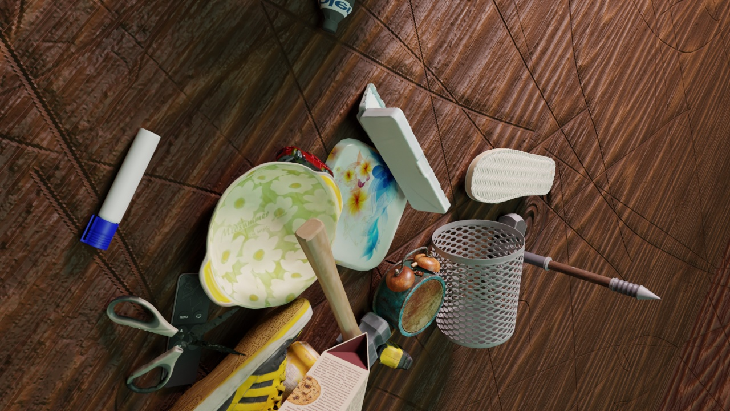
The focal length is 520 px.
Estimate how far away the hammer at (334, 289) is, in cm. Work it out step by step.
Edge pixels: (296, 230), (377, 357)
Actual span across the view: about 21.2 cm
Apparent span = sqrt((377 - 296)^2 + (357 - 230)^2) = 151 px
Distance = focal length * actual span / apparent span = 520 * 21.2 / 151 = 73.0 cm
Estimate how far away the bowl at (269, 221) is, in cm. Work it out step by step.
Edge pixels: (270, 161), (270, 307)
Actual span across the view: about 18.6 cm
Apparent span = 307 - 161 = 146 px
Distance = focal length * actual span / apparent span = 520 * 18.6 / 146 = 66.2 cm
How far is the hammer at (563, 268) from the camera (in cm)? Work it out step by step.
Edge pixels: (499, 217), (643, 300)
Actual span across the view: about 31.0 cm
Apparent span = sqrt((643 - 499)^2 + (300 - 217)^2) = 166 px
Distance = focal length * actual span / apparent span = 520 * 31.0 / 166 = 97.1 cm
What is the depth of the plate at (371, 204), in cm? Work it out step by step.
Edge pixels: (355, 139), (365, 271)
Actual span across the view: about 20.4 cm
Apparent span = sqrt((365 - 355)^2 + (271 - 139)^2) = 132 px
Distance = focal length * actual span / apparent span = 520 * 20.4 / 132 = 80.4 cm
